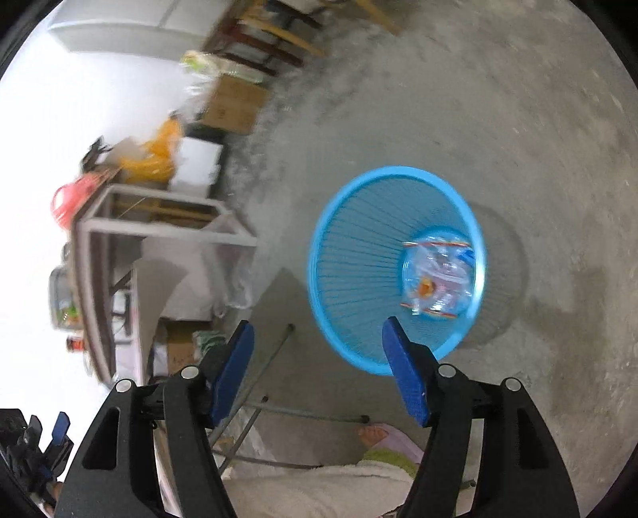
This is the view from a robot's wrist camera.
What's the z-distance of the spot at 323,421 from the camera?
Answer: 62.4 centimeters
From this vantage point, how far off is the spot at 241,256?
Answer: 104.9 centimeters
The spot at 446,242 — depth?
Answer: 39.1 centimeters
what depth is the spot at 303,434 at
Answer: 68.7 centimeters
I'm wondering how far the spot at 198,131 is from the spot at 241,256.
Answer: 94.6 centimeters
What distance is the spot at 368,87 from the camera at?
Answer: 56.5 centimeters
